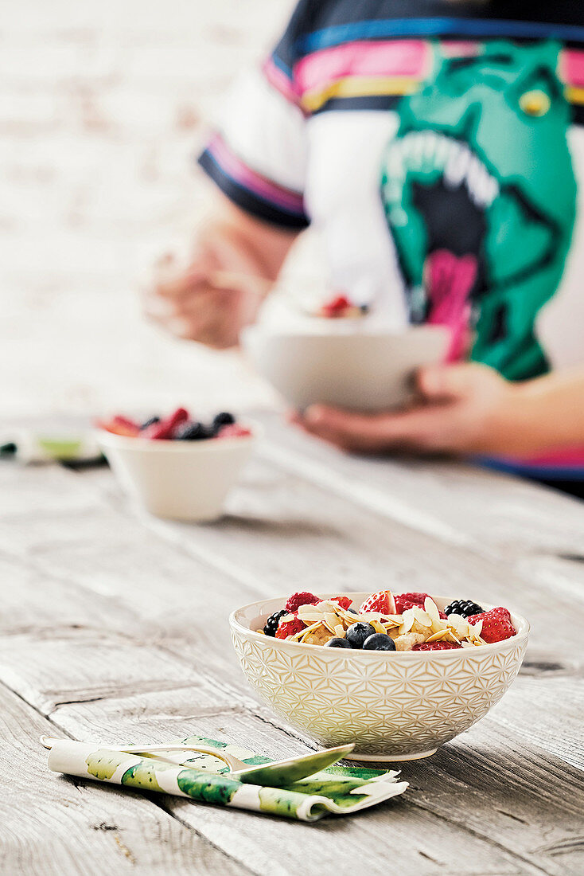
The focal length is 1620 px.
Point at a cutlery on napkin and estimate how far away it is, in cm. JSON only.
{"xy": [238, 780], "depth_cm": 80.4}
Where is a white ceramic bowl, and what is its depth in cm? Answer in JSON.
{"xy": [376, 685], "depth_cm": 80.9}
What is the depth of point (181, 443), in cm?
119.6
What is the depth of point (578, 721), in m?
0.884
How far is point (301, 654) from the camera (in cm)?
81.4
